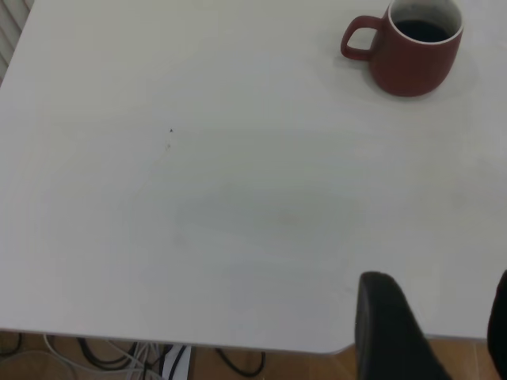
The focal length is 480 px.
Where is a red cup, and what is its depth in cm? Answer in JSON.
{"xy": [412, 48], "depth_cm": 52.7}
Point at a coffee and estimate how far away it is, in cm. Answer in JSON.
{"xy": [421, 30], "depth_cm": 57.9}
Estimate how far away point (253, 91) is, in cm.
60.4
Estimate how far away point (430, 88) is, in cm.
58.1
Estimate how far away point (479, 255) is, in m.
0.50
